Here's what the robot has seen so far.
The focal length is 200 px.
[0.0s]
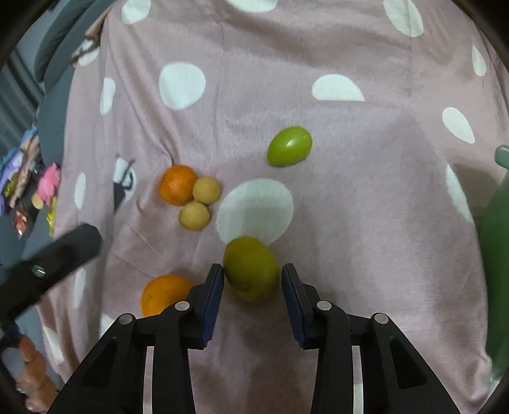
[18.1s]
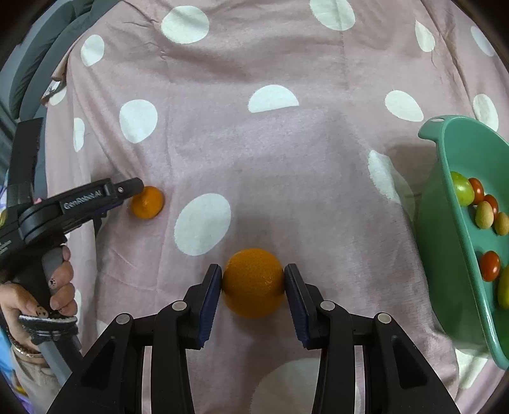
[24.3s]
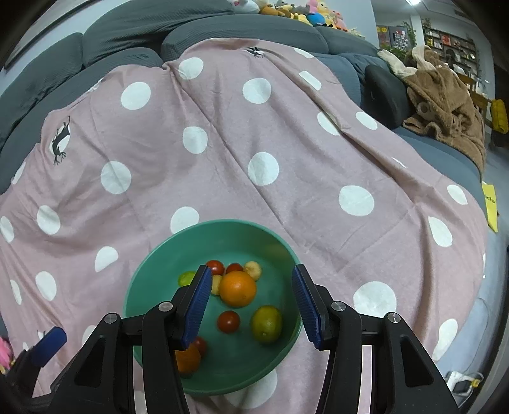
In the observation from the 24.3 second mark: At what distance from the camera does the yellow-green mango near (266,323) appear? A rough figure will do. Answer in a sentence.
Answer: In camera coordinates, the yellow-green mango near (266,323) has a depth of 0.18 metres.
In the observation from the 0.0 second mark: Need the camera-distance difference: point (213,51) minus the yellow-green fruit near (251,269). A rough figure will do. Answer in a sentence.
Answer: Taking the yellow-green fruit near (251,269) as the reference, point (213,51) is farther away by 0.08 metres.
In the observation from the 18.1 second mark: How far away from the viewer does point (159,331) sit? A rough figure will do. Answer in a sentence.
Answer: Measured from the camera, point (159,331) is 0.06 metres away.
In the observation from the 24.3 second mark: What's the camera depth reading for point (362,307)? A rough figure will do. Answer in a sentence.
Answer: The picture puts point (362,307) at a depth of 0.22 metres.
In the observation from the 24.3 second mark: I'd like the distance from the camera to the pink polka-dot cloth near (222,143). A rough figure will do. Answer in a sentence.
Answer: The depth of the pink polka-dot cloth near (222,143) is 0.41 metres.
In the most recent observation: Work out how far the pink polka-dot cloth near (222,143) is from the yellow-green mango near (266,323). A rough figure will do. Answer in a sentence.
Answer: The estimated distance from the yellow-green mango near (266,323) to the pink polka-dot cloth near (222,143) is 0.36 metres.
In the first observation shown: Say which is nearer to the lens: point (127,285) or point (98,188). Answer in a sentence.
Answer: Of point (127,285) and point (98,188), nearest the camera position is point (127,285).
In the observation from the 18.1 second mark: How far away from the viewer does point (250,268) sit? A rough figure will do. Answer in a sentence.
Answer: The camera sees point (250,268) at a depth of 0.11 metres.
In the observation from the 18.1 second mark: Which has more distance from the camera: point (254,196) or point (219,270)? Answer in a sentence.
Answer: Given point (219,270) and point (254,196), the farther one from the lens is point (254,196).
